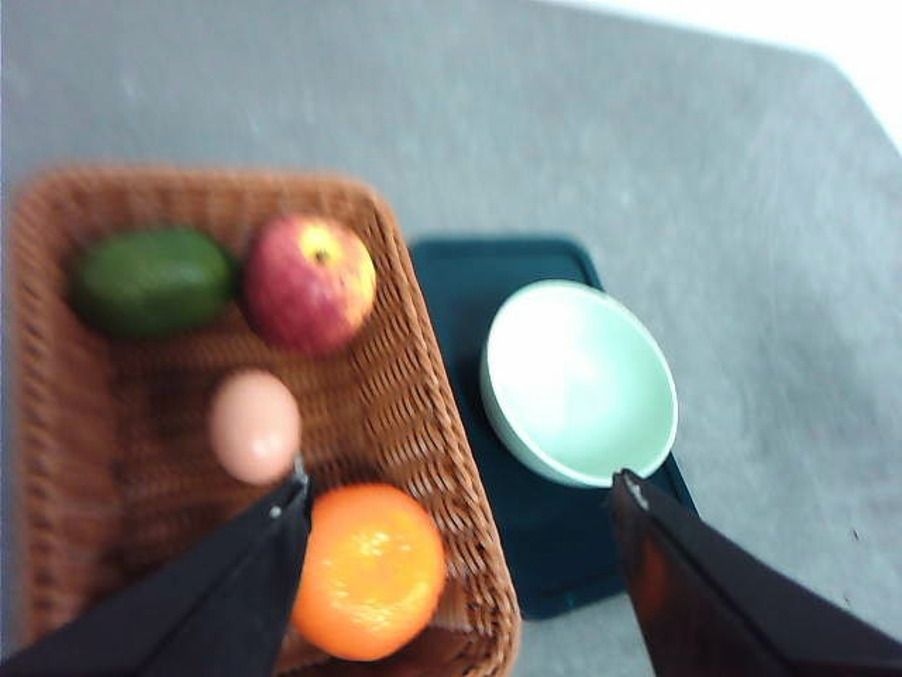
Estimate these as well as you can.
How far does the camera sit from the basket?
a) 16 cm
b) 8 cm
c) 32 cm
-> c)
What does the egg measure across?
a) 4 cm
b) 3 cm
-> a)
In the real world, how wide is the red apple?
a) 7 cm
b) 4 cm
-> a)
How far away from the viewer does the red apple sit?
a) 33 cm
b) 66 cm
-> a)
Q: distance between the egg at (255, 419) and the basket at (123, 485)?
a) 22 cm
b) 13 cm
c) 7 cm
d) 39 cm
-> c)
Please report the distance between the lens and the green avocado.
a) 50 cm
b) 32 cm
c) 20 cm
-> b)
